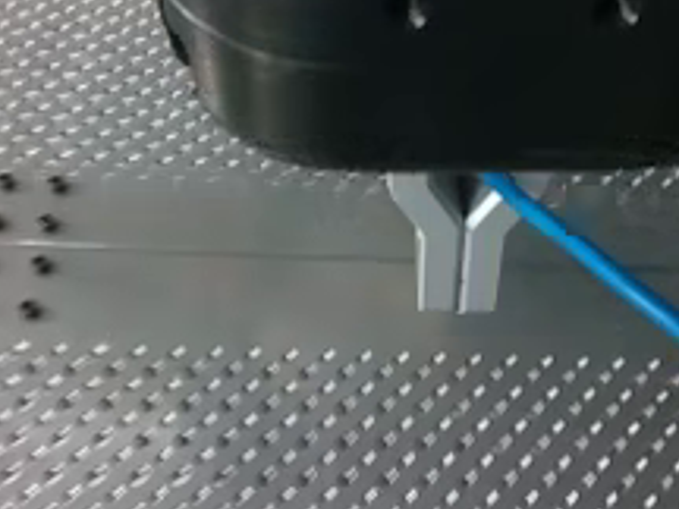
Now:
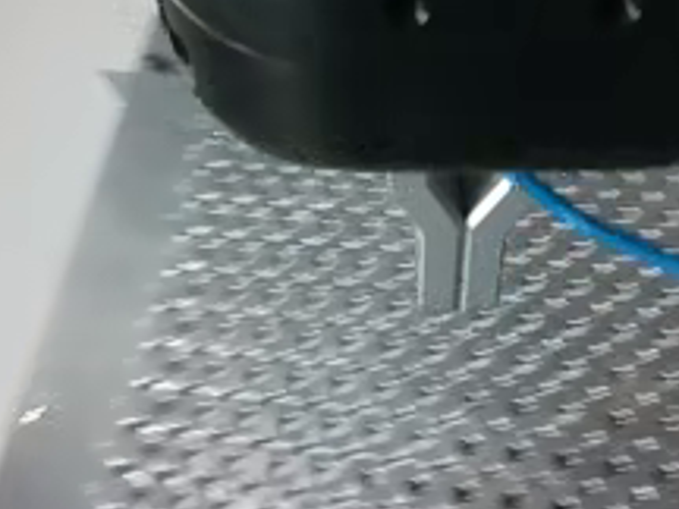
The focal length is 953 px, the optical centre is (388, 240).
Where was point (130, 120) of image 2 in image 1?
out of view
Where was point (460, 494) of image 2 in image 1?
out of view
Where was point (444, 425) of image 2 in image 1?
out of view
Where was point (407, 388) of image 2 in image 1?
out of view
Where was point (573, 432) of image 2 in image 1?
out of view
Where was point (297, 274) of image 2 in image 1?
out of view
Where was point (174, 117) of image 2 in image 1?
out of view
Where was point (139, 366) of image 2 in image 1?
out of view
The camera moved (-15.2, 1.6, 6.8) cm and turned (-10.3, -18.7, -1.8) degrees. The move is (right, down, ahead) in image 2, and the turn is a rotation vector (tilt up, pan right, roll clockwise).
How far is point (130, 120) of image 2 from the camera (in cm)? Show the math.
Match in image 1: out of view, so can't triangulate
Depth ~ 52.1 cm
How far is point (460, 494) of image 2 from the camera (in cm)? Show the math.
Match in image 1: out of view, so can't triangulate
Depth ~ 39.7 cm
